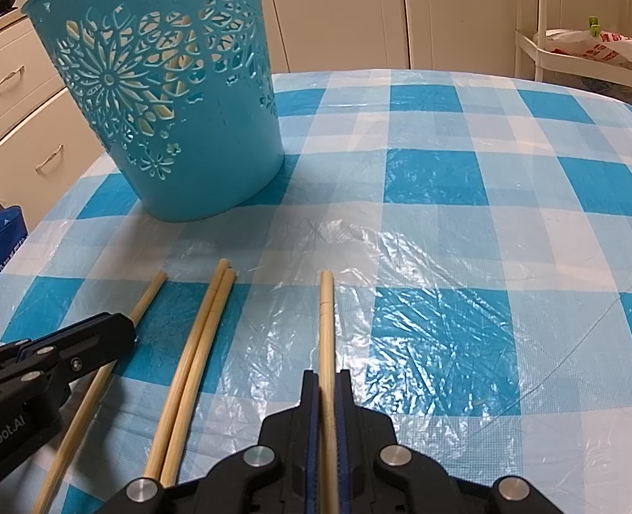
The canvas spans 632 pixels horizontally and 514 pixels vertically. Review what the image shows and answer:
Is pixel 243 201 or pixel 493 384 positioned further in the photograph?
pixel 243 201

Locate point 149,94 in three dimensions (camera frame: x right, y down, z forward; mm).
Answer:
(-77, -77, 152)

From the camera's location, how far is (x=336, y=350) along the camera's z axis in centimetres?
14.1

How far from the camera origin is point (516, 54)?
824mm

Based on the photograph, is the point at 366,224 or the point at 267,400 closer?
the point at 267,400

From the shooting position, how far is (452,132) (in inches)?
9.44

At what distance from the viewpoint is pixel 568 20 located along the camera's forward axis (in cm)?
68.2

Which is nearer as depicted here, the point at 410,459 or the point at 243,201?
the point at 410,459

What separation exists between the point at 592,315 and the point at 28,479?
0.26 metres

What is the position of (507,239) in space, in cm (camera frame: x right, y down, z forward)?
(9.2, -1.0, 16.4)

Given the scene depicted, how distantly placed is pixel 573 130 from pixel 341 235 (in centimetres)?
20.5

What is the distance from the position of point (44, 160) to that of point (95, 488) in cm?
130.1

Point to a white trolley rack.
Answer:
(599, 6)

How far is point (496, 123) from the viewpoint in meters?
0.24

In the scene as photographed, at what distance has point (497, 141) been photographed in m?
0.22

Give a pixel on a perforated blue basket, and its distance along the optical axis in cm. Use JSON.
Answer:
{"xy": [202, 176], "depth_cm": 19.6}

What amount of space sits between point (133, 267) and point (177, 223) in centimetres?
3.8

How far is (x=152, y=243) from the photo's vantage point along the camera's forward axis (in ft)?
0.69

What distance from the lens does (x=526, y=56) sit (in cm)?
75.4
